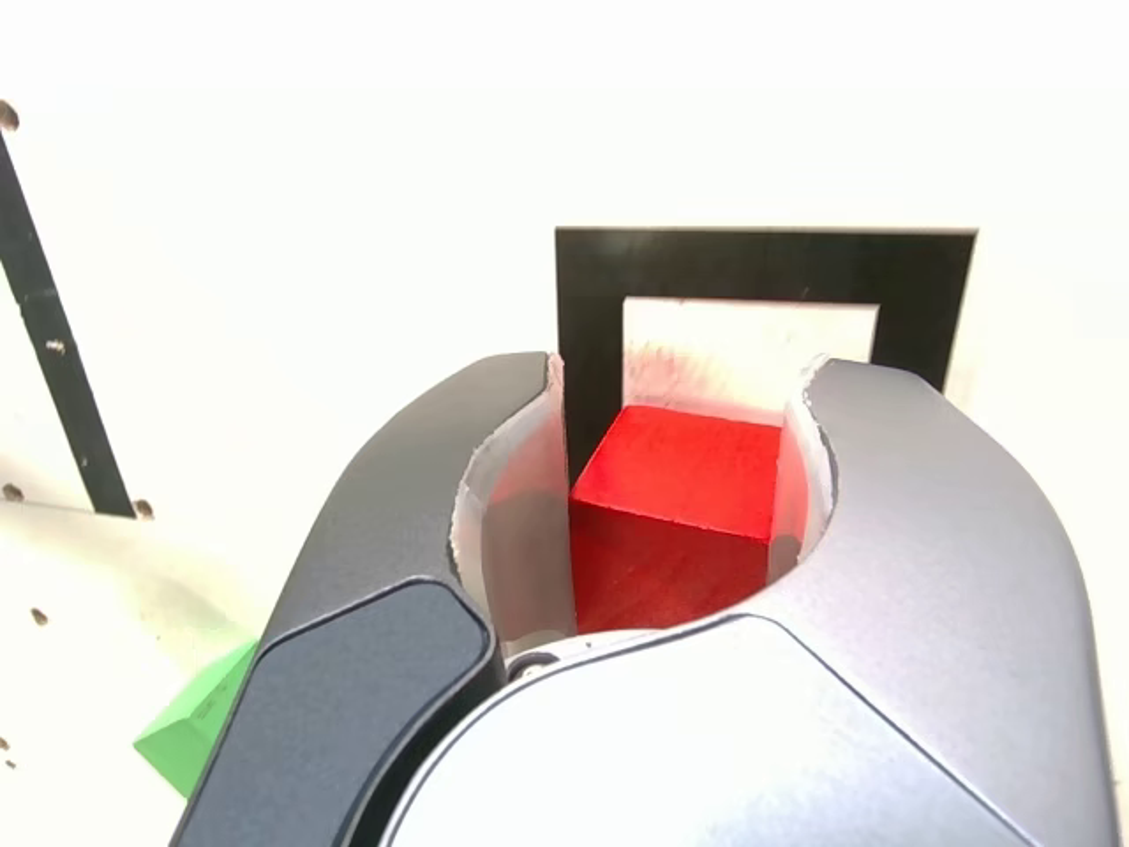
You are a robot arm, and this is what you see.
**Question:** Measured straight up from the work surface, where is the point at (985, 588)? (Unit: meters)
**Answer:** 0.115

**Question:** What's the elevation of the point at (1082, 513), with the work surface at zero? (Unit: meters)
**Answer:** 0.000

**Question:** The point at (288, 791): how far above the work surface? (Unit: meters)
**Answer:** 0.142

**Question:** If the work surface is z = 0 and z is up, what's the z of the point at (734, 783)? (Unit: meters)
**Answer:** 0.137

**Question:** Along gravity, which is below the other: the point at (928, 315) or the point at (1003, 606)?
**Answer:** point at (928, 315)

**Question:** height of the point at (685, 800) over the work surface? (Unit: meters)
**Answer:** 0.139

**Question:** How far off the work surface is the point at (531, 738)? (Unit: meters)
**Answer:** 0.136

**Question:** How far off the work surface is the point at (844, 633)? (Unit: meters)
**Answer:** 0.122

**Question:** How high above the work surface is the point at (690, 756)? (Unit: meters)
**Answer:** 0.136

